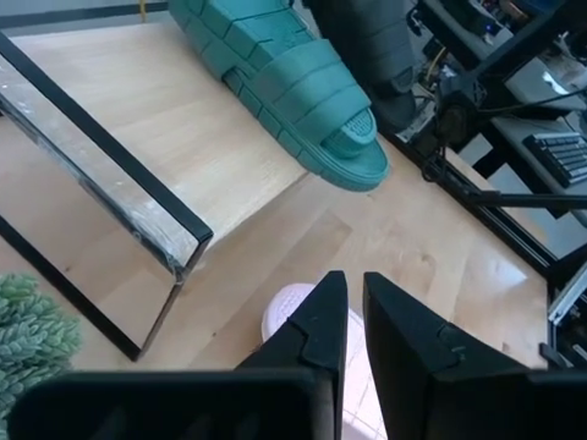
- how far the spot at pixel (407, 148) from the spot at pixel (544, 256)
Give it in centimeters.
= 35
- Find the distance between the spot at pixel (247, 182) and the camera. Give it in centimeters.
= 30
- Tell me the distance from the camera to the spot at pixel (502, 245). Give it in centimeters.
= 73
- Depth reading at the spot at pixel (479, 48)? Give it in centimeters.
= 95
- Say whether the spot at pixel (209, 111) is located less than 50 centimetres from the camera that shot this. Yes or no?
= yes
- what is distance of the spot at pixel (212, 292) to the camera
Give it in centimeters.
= 40
